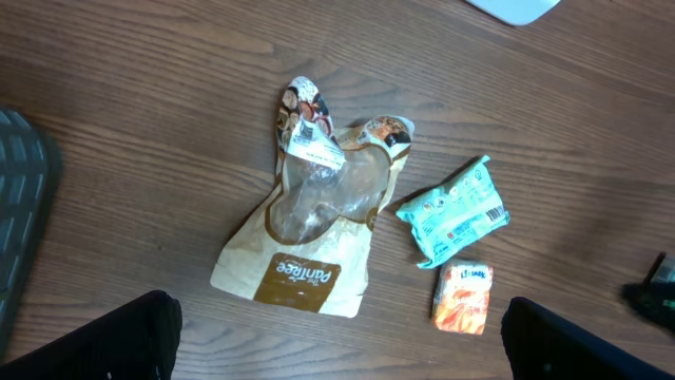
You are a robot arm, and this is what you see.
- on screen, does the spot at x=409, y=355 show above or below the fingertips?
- In the 2D image, the spot at x=409, y=355 is below the fingertips.
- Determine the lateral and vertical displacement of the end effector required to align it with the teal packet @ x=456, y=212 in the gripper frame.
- Go 12.0 cm right and 10.2 cm down.
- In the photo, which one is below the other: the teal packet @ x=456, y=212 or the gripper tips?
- The gripper tips appear below the teal packet @ x=456, y=212 in the photo.
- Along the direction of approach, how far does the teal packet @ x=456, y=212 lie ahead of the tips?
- Estimated 23.5 cm.
